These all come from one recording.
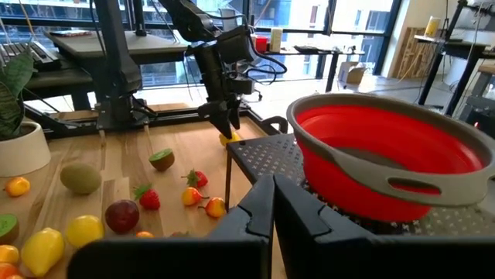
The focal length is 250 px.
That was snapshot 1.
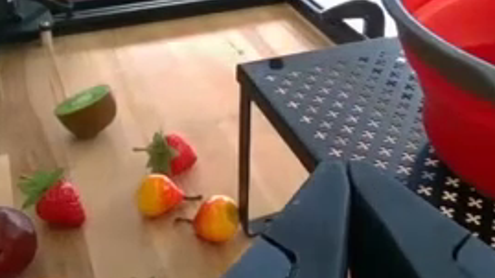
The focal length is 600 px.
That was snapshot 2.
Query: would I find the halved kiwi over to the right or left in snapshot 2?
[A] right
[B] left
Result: [B] left
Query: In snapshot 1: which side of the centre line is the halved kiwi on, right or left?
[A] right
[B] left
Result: [B] left
